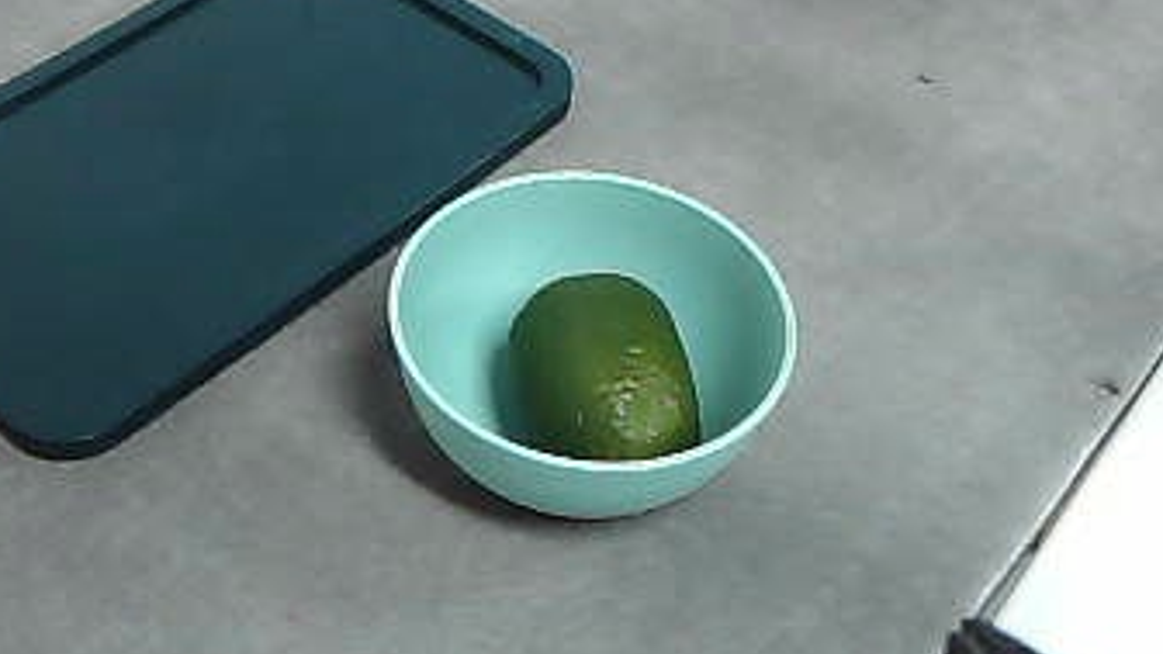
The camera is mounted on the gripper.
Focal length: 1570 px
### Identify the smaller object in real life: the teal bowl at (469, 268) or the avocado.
the avocado

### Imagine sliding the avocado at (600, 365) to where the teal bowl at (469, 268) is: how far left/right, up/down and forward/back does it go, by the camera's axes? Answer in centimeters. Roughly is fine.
4 centimeters left, 3 centimeters up and 4 centimeters forward

